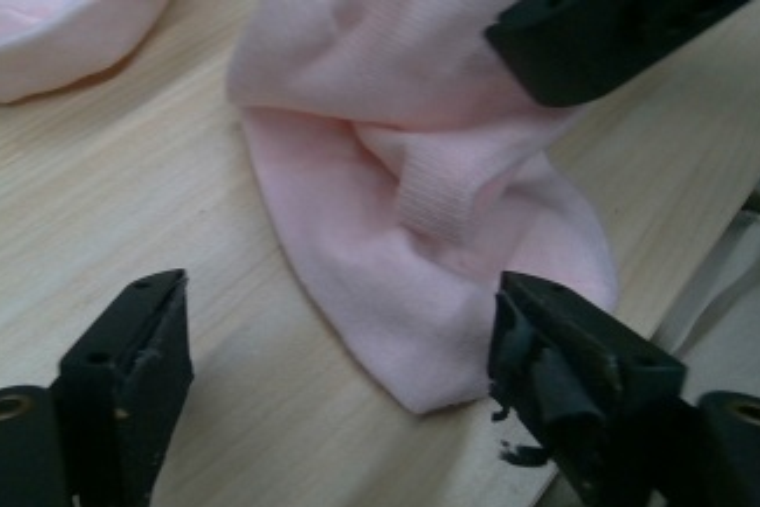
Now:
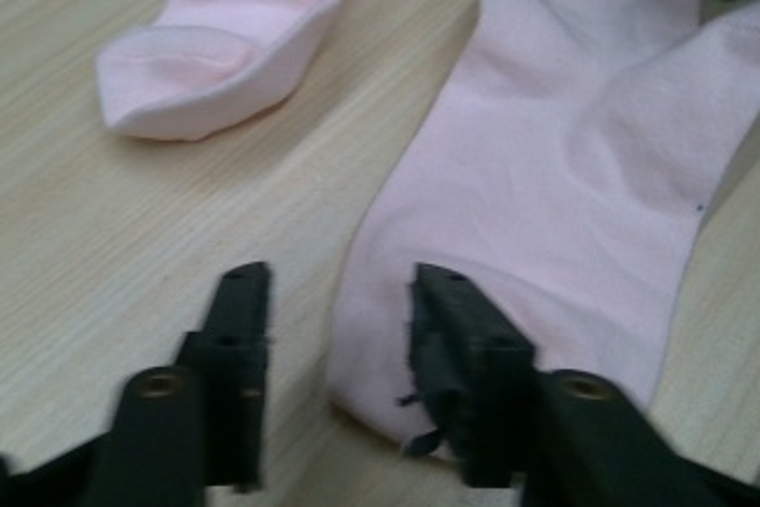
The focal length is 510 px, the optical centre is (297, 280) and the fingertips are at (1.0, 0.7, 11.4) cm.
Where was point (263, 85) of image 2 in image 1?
[74, 43]
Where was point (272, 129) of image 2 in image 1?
[97, 99]
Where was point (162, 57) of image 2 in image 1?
out of view
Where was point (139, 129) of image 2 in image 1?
out of view
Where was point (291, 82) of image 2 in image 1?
[118, 48]
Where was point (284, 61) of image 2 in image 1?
[100, 20]
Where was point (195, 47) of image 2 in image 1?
[8, 1]
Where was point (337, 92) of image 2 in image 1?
[179, 66]
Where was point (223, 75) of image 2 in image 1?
[29, 28]
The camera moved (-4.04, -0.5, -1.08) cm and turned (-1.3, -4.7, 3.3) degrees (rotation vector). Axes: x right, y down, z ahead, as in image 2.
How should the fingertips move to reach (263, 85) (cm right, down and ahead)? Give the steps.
Same point in image 1: (74, 43)
Lens distortion: small
Corrected for the turn = (74, 43) rotated by (1.3, 4.7, -3.3) degrees = (107, 49)
Shift in x = 107 − 263 = -156 px
Pixels from centre = 107 − 297 = -190 px
Depth = (focal length × move right − pixels from centre × move ahead) ÷ shift = (510 × (-4.04) − (-190) × (-1.08)) ÷ (-156) = (-2060.4 − 205.2) ÷ (-156) = -2265.6 ÷ (-156) = 14.5 cm
Right of the camera = (x − centre x) × depth ÷ focal length = (263 − 297) × 14.5 ÷ 510 = -1.0 cm
Down from the camera = (y − centre y) × depth ÷ focal length = (85 − 280) × 14.5 ÷ 510 = -5.5 cm
Offset = (right, down, depth) − fingertips = (-1.0, -5.5, 14.5) − (1.0, 0.7, 11.4) = (-2.0, -6.2, 3.1) cm
Would the fingertips close on that exact spot? no
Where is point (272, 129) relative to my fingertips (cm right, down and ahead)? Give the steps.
Same point in image 1: (97, 99)
Lens distortion: small
Corrected for the turn = (97, 99) rotated by (1.3, 4.7, -3.3) degrees = (132, 102)
Shift in x = 132 − 272 = -140 px
Pixels from centre = 132 − 297 = -165 px
Depth = (focal length × move right − pixels from centre × move ahead) ÷ shift = (510 × (-4.04) − (-165) × (-1.08)) ÷ (-140) = (-2060.4 − 178.2) ÷ (-140) = -2238.6 ÷ (-140) = 16.0 cm
Right of the camera = (x − centre x) × depth ÷ focal length = (272 − 297) × 16.0 ÷ 510 = -0.8 cm
Down from the camera = (y − centre y) × depth ÷ focal length = (129 − 280) × 16.0 ÷ 510 = -4.7 cm
Offset = (right, down, depth) − fingertips = (-0.8, -4.7, 16.0) − (1.0, 0.7, 11.4) = (-1.8, -5.4, 4.6) cm
Would the fingertips close on that exact spot? no
